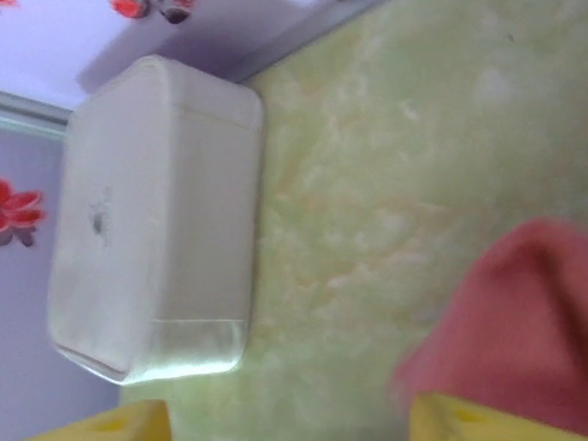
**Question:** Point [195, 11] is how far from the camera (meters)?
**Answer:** 0.394 meters

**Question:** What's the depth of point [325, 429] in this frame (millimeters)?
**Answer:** 307 millimeters

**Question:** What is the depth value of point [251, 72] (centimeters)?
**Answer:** 43.6 centimeters

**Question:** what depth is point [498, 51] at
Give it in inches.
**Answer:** 10.1 inches

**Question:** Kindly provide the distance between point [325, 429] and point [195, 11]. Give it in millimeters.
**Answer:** 343 millimeters

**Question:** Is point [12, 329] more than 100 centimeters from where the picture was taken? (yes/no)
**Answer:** No

